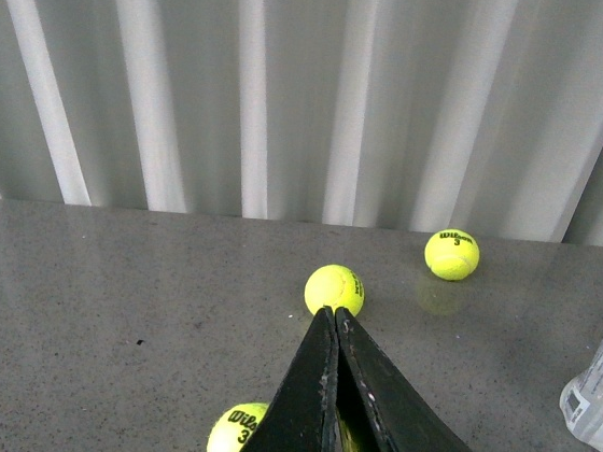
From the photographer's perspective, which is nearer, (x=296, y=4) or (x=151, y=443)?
(x=151, y=443)

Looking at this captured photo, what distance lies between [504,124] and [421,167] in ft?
0.418

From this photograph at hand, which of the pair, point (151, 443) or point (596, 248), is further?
point (596, 248)

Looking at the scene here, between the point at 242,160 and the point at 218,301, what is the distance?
0.779ft

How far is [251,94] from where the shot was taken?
0.591 m

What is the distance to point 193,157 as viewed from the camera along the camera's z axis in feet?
2.171

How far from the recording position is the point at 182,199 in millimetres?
691

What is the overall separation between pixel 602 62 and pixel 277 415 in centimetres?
67.2

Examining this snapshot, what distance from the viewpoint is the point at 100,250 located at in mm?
592

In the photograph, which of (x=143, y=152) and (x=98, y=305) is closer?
(x=98, y=305)

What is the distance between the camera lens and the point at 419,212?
694 mm

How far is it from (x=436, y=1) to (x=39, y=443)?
0.632 m

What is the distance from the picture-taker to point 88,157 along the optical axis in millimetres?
654

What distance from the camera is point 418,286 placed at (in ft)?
1.884

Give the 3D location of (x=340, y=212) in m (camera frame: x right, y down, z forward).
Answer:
(0.062, -0.021, 0.693)

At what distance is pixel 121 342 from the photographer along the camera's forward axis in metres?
0.446

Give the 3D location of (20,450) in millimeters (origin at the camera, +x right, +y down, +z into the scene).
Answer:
(-230, 184, 337)

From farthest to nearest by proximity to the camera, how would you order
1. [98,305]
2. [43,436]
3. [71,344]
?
[98,305], [71,344], [43,436]

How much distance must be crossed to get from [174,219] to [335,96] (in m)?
0.312

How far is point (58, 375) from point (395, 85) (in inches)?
20.81

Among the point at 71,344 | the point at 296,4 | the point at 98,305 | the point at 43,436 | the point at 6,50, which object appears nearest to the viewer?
the point at 43,436

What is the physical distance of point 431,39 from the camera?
566 millimetres

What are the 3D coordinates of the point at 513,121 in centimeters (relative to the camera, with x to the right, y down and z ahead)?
(30.1, -15.0, 62.2)
